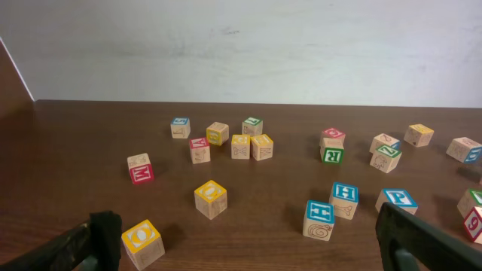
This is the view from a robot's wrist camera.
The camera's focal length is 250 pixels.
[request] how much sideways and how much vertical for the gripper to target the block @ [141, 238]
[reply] left: 10.1 centimeters and down: 13.0 centimeters
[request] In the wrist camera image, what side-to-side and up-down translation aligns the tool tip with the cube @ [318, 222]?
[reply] right: 8.6 centimeters and down: 13.2 centimeters
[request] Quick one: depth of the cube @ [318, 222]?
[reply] 26.9 centimeters
